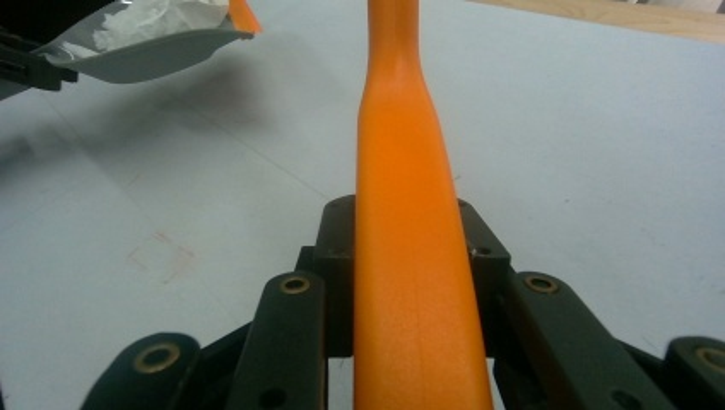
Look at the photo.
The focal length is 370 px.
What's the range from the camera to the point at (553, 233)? 20.7 centimeters
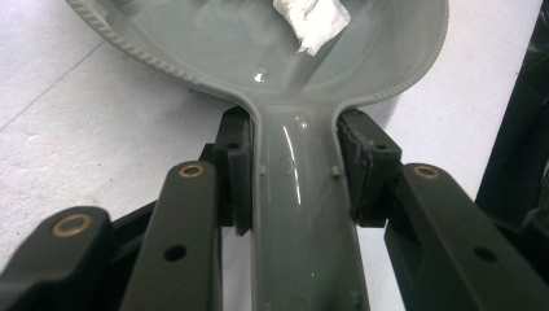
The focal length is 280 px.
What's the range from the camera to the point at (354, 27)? 15.8 centimeters
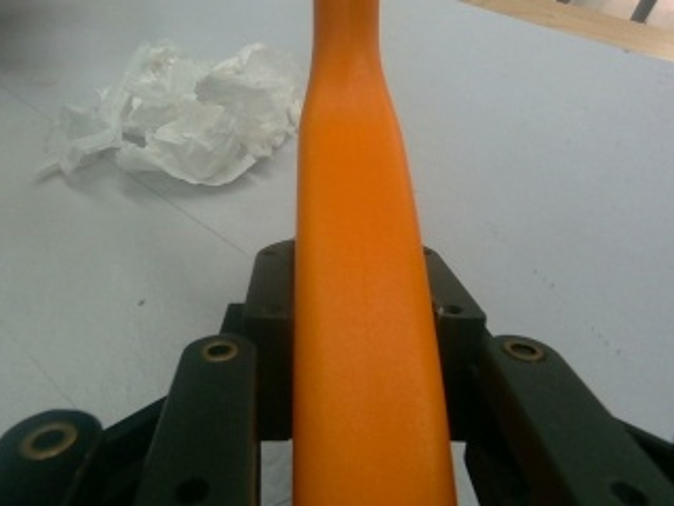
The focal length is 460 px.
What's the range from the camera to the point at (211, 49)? 32.6 centimeters
